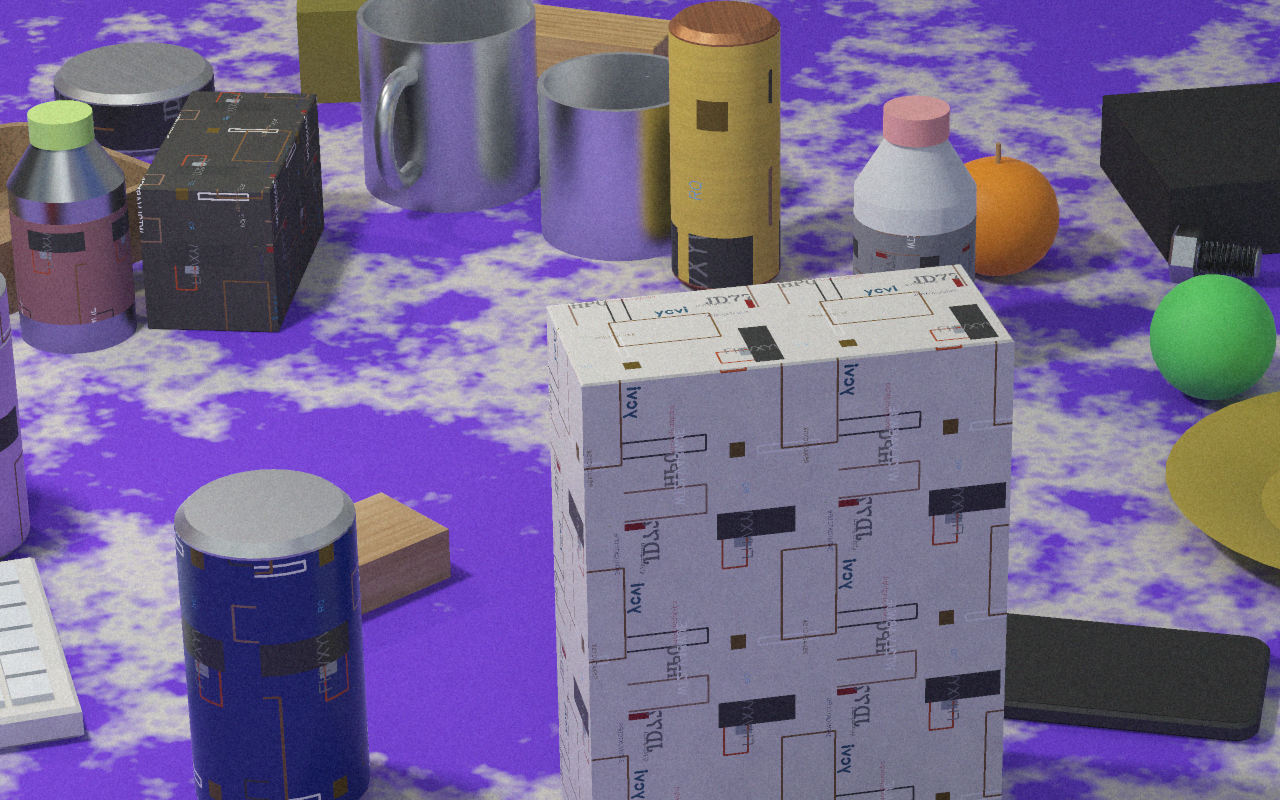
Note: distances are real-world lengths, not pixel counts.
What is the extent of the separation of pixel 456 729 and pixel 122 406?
333 mm

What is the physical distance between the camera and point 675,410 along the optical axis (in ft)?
4.251

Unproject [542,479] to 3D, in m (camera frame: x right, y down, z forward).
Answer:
(-0.043, 0.035, 1.664)

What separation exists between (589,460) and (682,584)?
0.061 m

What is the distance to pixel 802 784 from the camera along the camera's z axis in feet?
4.502

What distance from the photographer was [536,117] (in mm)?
1947

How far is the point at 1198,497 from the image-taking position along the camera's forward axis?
5.282 ft

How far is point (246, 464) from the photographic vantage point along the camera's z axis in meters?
1.682

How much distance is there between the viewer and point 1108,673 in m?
1.489

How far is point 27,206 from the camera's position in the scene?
175.9 cm

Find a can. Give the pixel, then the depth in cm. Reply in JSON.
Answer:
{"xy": [134, 91], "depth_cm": 199.3}

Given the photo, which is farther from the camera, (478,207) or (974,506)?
(478,207)

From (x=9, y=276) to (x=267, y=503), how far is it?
1.564ft

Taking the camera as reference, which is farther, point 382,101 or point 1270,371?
point 382,101

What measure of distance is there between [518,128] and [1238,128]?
36.3cm

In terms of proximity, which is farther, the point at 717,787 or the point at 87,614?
the point at 87,614

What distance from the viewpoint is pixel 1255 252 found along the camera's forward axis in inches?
71.89

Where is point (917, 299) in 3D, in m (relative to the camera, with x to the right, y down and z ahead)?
(0.098, -0.036, 1.342)
